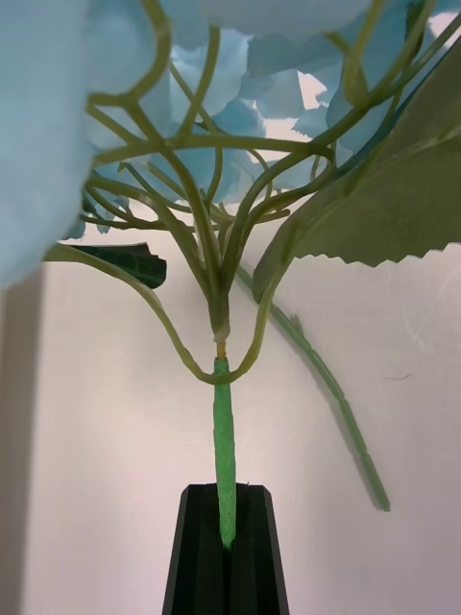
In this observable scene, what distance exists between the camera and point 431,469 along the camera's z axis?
21.3cm

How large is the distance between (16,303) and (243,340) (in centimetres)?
14.8

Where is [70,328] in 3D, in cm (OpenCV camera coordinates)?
(-10.0, 1.3, 23.7)

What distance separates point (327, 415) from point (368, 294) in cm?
7.7

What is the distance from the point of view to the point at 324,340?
22.7 centimetres

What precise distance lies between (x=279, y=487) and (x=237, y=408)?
51 millimetres

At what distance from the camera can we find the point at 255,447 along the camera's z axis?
0.221m

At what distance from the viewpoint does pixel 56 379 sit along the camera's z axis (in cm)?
23.3

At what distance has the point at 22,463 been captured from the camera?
227 millimetres

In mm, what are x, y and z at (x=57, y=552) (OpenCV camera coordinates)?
(-101, 144, 219)

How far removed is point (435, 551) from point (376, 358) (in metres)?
0.110

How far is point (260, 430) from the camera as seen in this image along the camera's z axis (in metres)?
0.222

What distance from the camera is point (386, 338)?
8.86 inches

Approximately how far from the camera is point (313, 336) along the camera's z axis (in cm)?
22.8

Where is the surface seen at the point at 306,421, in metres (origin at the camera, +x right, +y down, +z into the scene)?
(0.046, 0.067, 0.221)

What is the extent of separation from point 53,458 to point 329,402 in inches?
6.69

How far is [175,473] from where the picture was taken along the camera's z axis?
22.1cm

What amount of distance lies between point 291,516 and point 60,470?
0.139 metres
